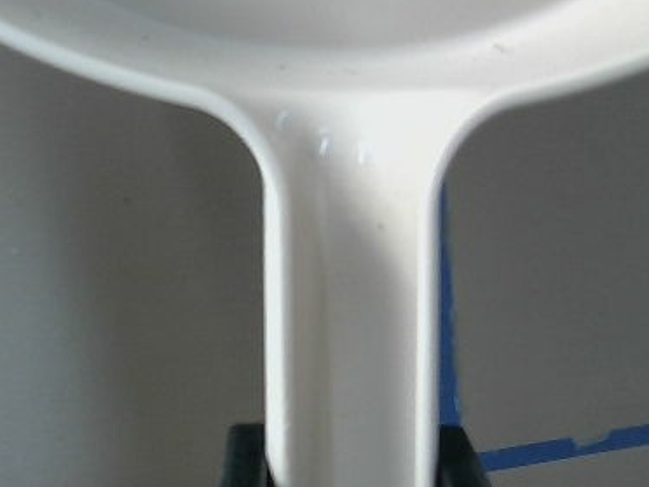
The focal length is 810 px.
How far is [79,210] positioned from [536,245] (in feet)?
0.598

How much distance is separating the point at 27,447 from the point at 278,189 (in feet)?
0.737

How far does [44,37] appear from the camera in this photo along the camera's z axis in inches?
5.54

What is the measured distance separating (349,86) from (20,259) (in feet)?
0.640

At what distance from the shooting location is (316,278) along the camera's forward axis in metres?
0.140

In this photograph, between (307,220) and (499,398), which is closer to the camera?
(307,220)

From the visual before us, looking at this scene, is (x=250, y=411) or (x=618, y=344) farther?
(x=618, y=344)

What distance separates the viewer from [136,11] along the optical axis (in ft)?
0.609

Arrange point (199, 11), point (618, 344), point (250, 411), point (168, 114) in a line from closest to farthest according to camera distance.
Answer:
point (199, 11) < point (168, 114) < point (250, 411) < point (618, 344)

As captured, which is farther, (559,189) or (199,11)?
(559,189)

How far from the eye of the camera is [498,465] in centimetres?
34.2

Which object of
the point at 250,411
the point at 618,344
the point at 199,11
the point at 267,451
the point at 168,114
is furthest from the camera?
the point at 618,344

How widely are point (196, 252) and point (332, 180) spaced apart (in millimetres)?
178

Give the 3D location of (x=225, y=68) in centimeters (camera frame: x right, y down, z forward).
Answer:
(-1.9, -3.4, 15.7)

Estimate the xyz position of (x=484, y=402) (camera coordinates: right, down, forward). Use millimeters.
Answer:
(67, 67, 339)

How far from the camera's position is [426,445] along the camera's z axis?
0.136 m

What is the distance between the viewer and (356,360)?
14.0cm

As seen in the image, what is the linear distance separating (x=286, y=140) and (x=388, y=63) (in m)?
0.043

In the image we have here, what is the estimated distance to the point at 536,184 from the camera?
332mm

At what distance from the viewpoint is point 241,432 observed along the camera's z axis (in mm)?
139

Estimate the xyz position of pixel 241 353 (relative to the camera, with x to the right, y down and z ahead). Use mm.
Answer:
(-33, 44, 319)

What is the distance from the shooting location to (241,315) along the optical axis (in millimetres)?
317

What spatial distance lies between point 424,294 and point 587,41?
0.226 feet
